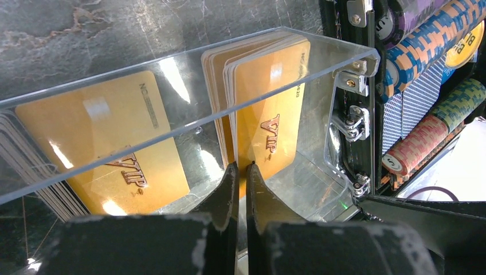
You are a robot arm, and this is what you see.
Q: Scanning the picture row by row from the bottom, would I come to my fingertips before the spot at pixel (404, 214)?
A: no
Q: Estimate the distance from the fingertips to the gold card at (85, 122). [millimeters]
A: 84
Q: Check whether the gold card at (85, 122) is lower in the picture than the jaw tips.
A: no
